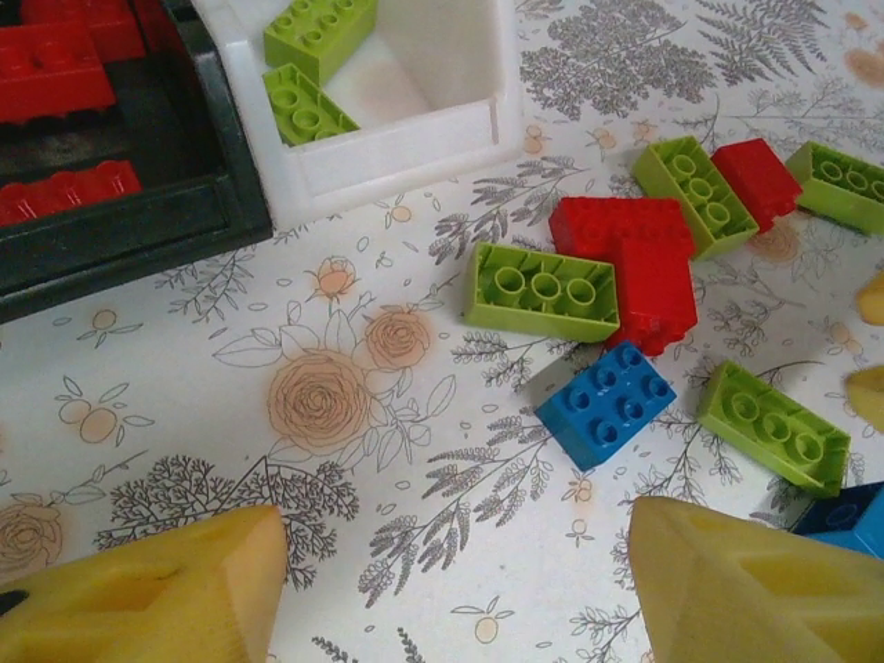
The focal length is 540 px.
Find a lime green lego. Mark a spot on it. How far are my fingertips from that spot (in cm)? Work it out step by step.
Where the fingertips would meet: at (457, 529), depth ~ 9.4 cm
Lime green lego: at (743, 410), depth ~ 23.9 cm
Forward = object depth - fingertip depth = 23.9 - 9.4 = 14.5 cm
Right of the fingertips ~ 13.1 cm
Down from the fingertips ~ 0.1 cm
Distance = sqrt(forward**2 + right**2 + down**2) = sqrt(14.5**2 + 13.1**2 + 0.1**2) = 19.5 cm
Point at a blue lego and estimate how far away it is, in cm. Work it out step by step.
Location: (618, 394)
Edge pixels: (560, 443), (652, 368)
Apparent span = sqrt((652 - 560)**2 + (443 - 368)**2) = 119 px
Real span ~ 5.0 cm
Depth = focal length * real span / apparent span = 540 * 5.0 / 119 = 22.7 cm
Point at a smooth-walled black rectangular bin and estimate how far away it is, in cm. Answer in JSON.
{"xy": [198, 207], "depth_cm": 19.2}
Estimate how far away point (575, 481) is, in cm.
21.7
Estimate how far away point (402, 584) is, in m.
0.189
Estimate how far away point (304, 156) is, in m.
0.202
